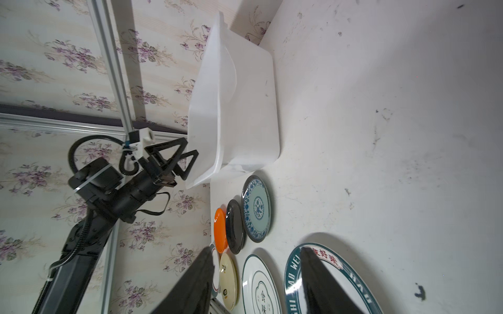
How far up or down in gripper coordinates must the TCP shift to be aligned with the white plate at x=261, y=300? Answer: 0.387 m down
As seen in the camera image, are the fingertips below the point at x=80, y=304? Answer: no
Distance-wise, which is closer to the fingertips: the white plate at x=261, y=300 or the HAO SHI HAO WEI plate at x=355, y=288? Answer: the HAO SHI HAO WEI plate
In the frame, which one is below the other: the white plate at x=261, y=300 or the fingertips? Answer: the white plate at x=261, y=300
